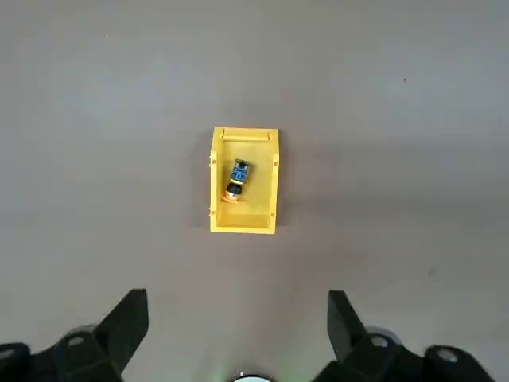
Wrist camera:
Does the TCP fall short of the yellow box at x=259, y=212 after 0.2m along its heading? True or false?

true

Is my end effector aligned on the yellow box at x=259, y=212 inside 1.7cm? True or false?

false

